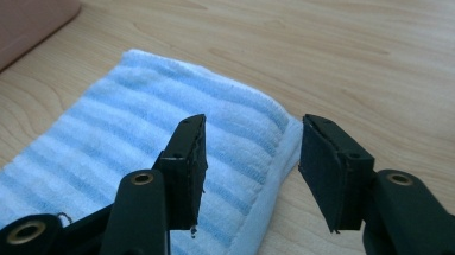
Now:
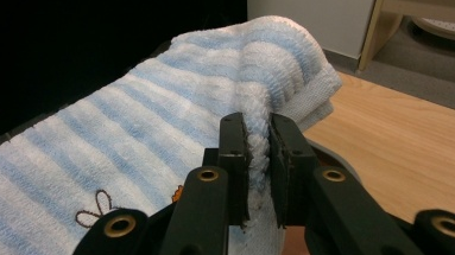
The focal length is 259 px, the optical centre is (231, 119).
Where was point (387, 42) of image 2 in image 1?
out of view
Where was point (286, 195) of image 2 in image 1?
on the gripper
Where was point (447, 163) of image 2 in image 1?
out of view
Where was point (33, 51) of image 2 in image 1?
out of view
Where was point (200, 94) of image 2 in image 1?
moved
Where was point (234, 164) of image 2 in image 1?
on the gripper
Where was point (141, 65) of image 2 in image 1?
moved
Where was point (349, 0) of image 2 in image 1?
out of view
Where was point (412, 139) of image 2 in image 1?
out of view
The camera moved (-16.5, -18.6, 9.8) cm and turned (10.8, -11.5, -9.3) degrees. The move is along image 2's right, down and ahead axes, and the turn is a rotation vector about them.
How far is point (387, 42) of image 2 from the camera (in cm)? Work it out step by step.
Same point in image 1: out of view, so can't triangulate
Depth ≈ 149.2 cm
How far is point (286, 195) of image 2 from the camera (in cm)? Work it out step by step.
Same point in image 1: it moves with the camera, so can't triangulate
Depth ≈ 7.6 cm
